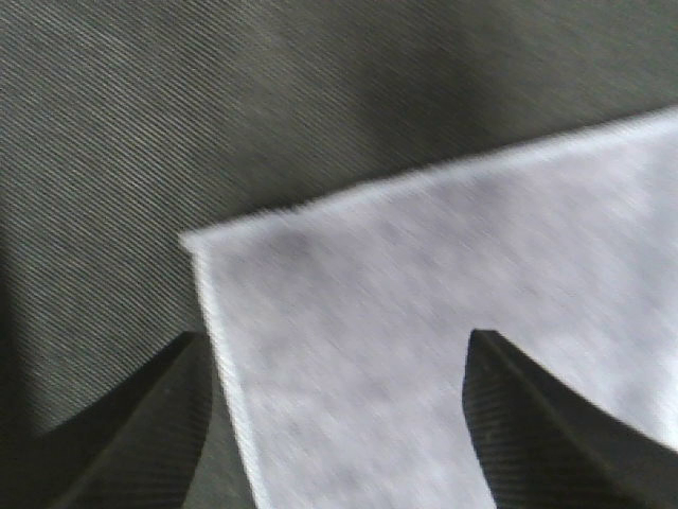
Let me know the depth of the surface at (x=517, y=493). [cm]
about 9.3 cm
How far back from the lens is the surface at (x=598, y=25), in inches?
about 7.4 in
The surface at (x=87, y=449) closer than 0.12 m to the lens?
yes
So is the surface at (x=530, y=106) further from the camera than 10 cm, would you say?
yes
